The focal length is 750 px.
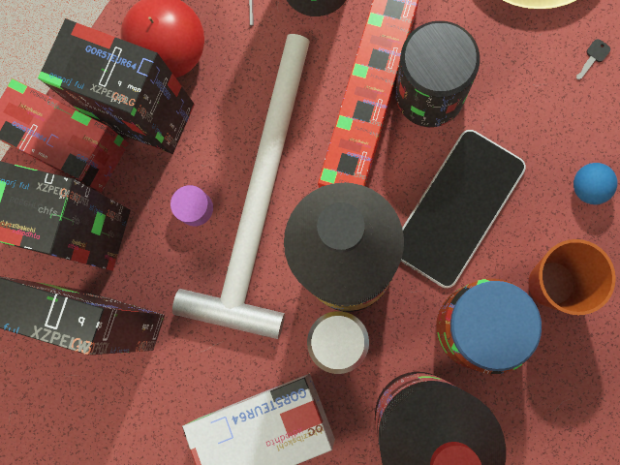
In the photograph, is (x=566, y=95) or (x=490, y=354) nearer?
(x=490, y=354)

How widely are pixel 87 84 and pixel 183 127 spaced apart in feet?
0.50

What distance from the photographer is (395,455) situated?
1.655 ft

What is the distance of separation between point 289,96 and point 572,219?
32.1cm

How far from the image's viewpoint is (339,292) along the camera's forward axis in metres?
0.53

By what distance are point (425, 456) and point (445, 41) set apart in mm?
389

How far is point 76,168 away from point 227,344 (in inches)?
9.07

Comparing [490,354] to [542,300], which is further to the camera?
[542,300]

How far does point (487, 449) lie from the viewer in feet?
1.60

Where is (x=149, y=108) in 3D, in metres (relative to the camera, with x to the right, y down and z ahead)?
(-0.147, -0.114, 0.695)

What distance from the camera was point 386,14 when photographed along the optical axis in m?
0.77

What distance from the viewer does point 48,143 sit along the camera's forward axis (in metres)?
0.74

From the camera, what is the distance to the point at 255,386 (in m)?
0.77

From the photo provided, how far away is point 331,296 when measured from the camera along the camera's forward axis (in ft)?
1.76

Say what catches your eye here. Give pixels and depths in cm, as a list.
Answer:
- can (436,73): 68.4 cm
- key (595,55): 78.4 cm
- box (56,135): 74.4 cm

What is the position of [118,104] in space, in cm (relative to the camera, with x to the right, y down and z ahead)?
(-16.6, -11.2, 66.0)

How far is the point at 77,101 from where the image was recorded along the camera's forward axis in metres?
0.71

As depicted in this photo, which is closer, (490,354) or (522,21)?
(490,354)
